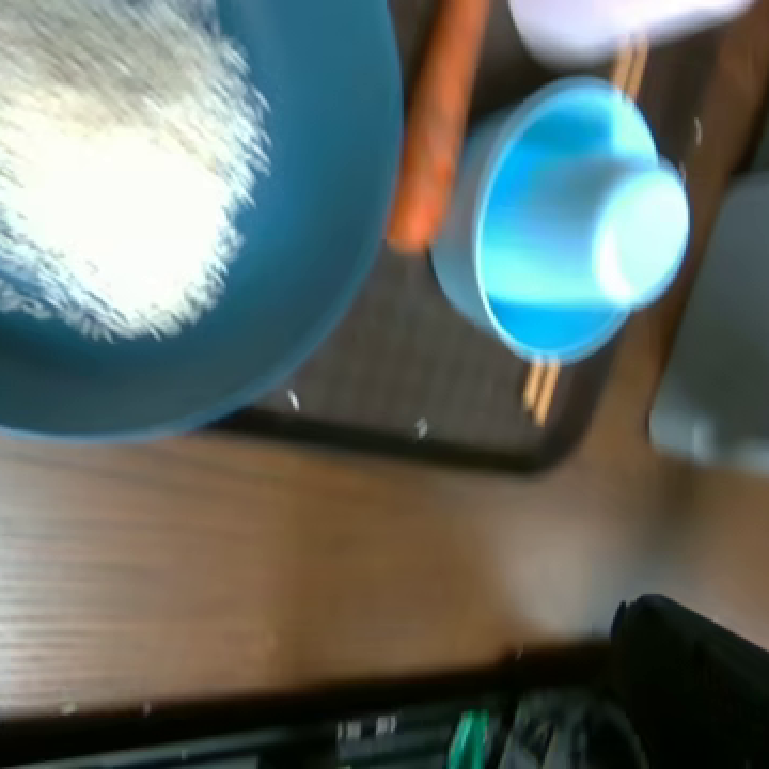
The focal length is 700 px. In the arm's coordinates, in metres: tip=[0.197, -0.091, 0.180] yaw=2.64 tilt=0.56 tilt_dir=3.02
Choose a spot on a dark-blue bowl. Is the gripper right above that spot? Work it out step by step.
Dark-blue bowl: at (35, 381)
Spot straight below the gripper: (33, 370)
Gap right in the picture ≈ 0.001 m
Gap up in the picture ≈ -0.003 m
Picture right, in the arm's axes = (cos(yaw), sin(yaw)) = (cos(2.64), sin(2.64)) = (-0.877, 0.481)
Picture up, in the arm's axes = (-sin(yaw), cos(yaw)) = (-0.481, -0.877)
Move = gap right · picture right + gap up · picture up = 0.001 · (-0.877, 0.481) + (-0.003) · (-0.481, -0.877) = (0.001, 0.003) m
New position = tip + move = (0.197, -0.091) + (0.001, 0.003) = (0.198, -0.088) m
Distance to move = √(0.001² + 0.003²) = 0.003 m
Lined up (within 0.02 m)? 0.003 < 0.02, so yes
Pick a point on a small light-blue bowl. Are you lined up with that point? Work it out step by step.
Small light-blue bowl: at (575, 118)
Spot straight below the gripper: (33, 370)
Gap right in the picture ≈ 0.231 m
Gap up in the picture ≈ 0.097 m
Picture right, in the arm's axes = (cos(yaw), sin(yaw)) = (cos(2.64), sin(2.64)) = (-0.877, 0.481)
Picture up, in the arm's axes = (-sin(yaw), cos(yaw)) = (-0.481, -0.877)
Move = gap right · picture right + gap up · picture up = 0.231 · (-0.877, 0.481) + 0.097 · (-0.481, -0.877) = (-0.249, 0.026) m
New position = tip + move = (0.197, -0.091) + (-0.249, 0.026) = (-0.052, -0.065) m
Distance to move = √((-0.249)² + 0.026²) = 0.250 m
Lined up (within 0.02 m)? 0.250 ≥ 0.02, so no
